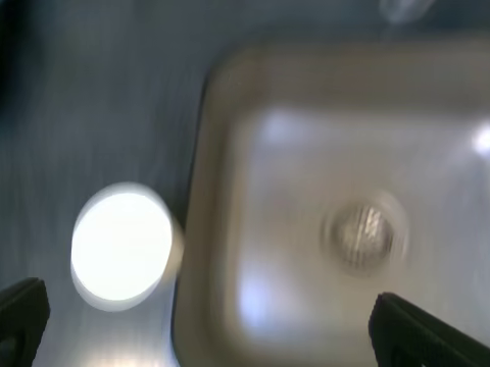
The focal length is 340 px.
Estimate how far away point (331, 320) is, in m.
0.318
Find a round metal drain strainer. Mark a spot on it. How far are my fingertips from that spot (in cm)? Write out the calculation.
Where the fingertips would meet: pixel (209, 305), depth ~ 9.7 cm
Round metal drain strainer: pixel (360, 230), depth ~ 33.8 cm
Forward = object depth - fingertip depth = 33.8 - 9.7 = 24.1 cm
Right of the fingertips ~ 15.4 cm
Down from the fingertips ~ 1.0 cm
Straight-line distance = sqrt(forward**2 + right**2 + down**2) = sqrt(24.1**2 + 15.4**2 + 1.0**2) = 28.6 cm
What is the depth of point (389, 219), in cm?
33.7
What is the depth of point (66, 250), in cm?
34.6
